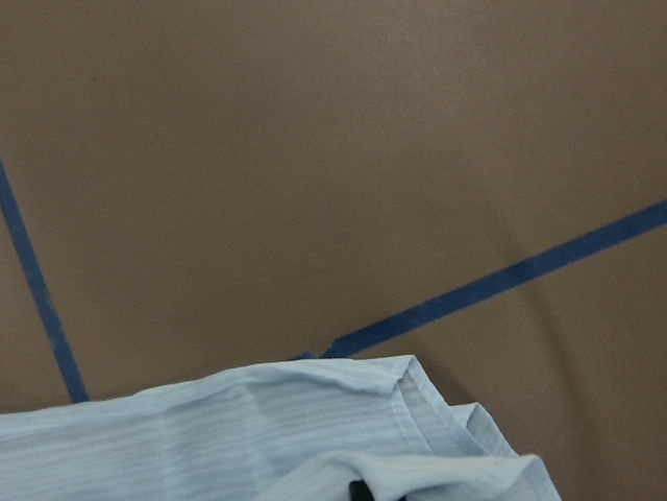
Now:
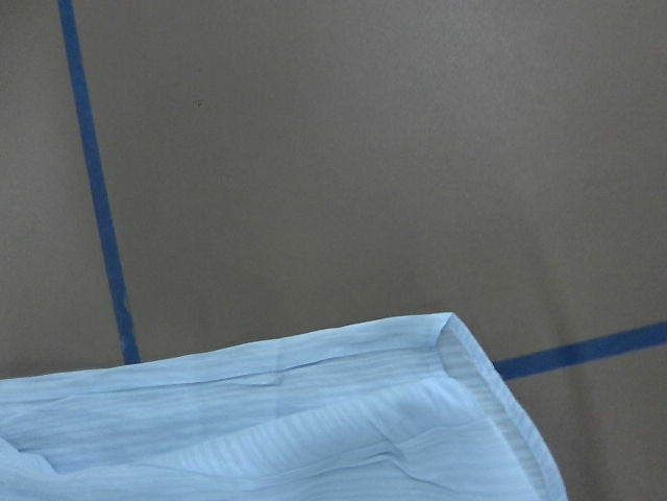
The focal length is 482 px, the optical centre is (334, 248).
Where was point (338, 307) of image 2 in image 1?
[274, 266]
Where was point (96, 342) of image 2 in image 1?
[24, 348]
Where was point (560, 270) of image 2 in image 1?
[497, 187]
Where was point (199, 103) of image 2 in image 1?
[94, 74]
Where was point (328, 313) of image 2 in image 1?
[265, 274]
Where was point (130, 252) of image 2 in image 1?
[45, 245]
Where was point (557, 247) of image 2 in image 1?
[490, 164]
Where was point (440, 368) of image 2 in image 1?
moved
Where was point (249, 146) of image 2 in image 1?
[155, 111]
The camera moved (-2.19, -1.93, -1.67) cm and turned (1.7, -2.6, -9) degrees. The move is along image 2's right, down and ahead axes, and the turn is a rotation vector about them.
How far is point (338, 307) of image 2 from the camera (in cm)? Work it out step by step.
Same point in image 1: (274, 266)
Lens distortion: small
With the camera's turn undone = (274, 266) rotated by (-1.7, 2.6, 9) degrees = (293, 272)
Disparity in x = 293 - 338 = -45 px
Pixels from centre = 293 - 334 = -41 px
Depth = (focal length * move right - pixels from centre * move ahead) / disparity = (482 * (-2.19) - (-41) * (-1.67)) / (-45) = (-1055.58 - 68.47) / (-45) = -1124.05 / (-45) = 25.0 cm
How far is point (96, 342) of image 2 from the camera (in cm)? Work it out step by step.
Same point in image 1: (24, 348)
Lens distortion: small
With the camera's turn undone = (24, 348) rotated by (-1.7, 2.6, 9) degrees = (40, 313)
Disparity in x = 40 - 96 = -56 px
Pixels from centre = 40 - 334 = -294 px
Depth = (focal length * move right - pixels from centre * move ahead) / disparity = (482 * (-2.19) - (-294) * (-1.67)) / (-56) = (-1055.58 - 490.98) / (-56) = -1546.56 / (-56) = 27.6 cm
